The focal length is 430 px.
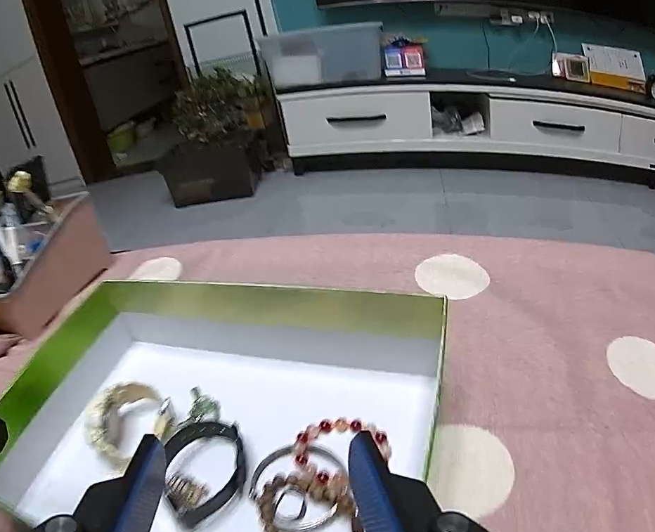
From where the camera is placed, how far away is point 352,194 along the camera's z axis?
5.433ft

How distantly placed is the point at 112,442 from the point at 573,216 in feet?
5.183

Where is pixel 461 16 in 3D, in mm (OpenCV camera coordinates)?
(624, -1114, 1627)

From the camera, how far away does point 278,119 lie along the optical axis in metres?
1.902

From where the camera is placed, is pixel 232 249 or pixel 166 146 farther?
pixel 166 146

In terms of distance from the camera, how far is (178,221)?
1687mm

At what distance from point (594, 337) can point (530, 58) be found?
182.4 centimetres

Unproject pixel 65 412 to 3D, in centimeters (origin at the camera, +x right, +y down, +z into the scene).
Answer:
(-20.6, 11.2, 28.2)

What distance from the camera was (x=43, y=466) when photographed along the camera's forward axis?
0.252 meters

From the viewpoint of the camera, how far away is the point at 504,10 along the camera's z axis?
153.8 centimetres

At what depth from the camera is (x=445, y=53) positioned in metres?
1.741

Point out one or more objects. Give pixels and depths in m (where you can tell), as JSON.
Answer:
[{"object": "thin silver bangle", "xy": [277, 463]}, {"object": "green box", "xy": [237, 297], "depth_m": 0.305}]

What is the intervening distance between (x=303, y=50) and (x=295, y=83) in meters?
0.149

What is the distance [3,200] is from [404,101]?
4.754 feet

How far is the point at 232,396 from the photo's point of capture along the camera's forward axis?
305mm

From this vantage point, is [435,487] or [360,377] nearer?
[435,487]

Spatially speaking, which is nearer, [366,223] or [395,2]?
[366,223]

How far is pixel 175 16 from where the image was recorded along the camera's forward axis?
1.775 metres
